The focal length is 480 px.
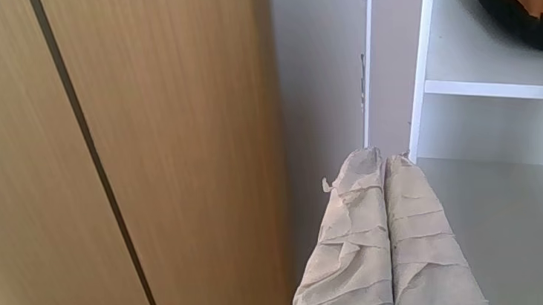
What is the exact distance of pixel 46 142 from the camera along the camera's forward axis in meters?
0.438

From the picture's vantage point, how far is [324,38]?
1.520ft

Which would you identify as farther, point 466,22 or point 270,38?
point 466,22

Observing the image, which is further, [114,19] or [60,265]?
[60,265]

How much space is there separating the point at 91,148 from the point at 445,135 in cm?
89.1

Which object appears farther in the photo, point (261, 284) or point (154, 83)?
point (261, 284)

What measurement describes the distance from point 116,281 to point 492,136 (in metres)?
0.902

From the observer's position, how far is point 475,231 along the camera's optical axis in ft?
3.131

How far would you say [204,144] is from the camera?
407mm

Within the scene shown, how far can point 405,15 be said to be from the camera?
454mm

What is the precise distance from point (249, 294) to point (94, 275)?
0.551 ft

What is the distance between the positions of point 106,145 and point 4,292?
0.284 metres

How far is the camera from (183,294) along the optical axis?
1.724 ft

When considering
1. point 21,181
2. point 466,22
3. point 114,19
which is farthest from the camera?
point 466,22

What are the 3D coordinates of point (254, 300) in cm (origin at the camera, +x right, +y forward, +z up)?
(-1.8, 51.3, -15.8)

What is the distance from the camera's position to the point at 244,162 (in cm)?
41.0

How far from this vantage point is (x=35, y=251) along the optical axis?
527 millimetres

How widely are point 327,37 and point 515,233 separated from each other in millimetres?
710

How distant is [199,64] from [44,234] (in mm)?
270

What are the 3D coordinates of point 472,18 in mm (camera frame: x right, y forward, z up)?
(313, 737, 209)

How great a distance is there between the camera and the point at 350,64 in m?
0.473

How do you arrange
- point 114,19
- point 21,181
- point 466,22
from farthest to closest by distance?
point 466,22 → point 21,181 → point 114,19

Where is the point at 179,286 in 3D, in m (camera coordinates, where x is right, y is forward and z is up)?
(-0.097, 0.520, -0.143)
